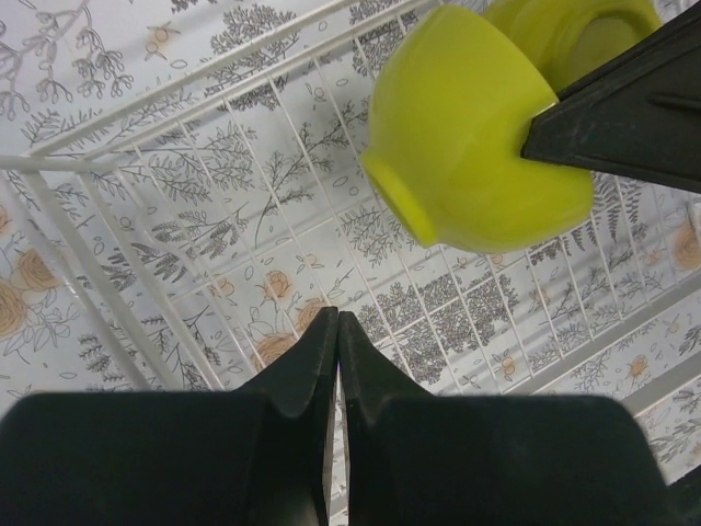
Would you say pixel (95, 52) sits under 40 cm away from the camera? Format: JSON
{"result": true}
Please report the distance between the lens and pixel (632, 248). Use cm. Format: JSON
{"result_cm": 36}
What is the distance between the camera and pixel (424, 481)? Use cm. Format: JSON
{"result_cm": 3}
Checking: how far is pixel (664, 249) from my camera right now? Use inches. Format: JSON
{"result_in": 14}
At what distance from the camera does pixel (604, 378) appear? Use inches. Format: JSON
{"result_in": 15}
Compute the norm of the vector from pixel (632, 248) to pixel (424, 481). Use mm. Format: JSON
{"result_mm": 404}
